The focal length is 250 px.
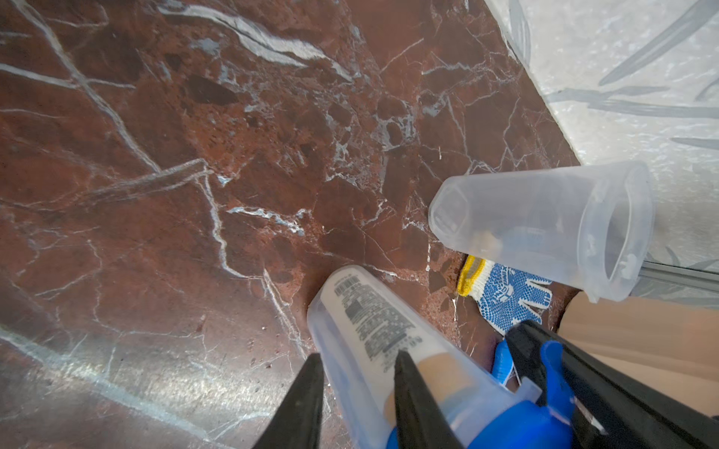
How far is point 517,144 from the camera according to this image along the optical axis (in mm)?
321

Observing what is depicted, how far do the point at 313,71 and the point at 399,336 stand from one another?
0.591 feet

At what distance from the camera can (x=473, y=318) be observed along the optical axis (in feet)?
1.04

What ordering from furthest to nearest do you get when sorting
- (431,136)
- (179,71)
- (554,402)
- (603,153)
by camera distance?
(603,153), (431,136), (179,71), (554,402)

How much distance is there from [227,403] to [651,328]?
0.53 m

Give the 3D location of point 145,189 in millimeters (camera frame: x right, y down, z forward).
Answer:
(-126, -19, 149)

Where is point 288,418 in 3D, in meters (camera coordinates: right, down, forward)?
(-0.018, 0.047, 0.065)

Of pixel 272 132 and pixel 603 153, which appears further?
pixel 603 153

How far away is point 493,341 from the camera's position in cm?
34.5

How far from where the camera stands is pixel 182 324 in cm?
16.6

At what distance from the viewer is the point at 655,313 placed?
35.5 cm

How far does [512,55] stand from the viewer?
0.977ft

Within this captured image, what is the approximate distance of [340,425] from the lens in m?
0.24

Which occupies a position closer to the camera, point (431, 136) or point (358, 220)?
point (358, 220)

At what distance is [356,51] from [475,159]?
17.1cm

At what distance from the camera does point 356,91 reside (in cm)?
20.7

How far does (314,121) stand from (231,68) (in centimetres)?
6.1

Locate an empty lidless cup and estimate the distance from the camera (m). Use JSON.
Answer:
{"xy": [545, 229], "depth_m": 0.162}
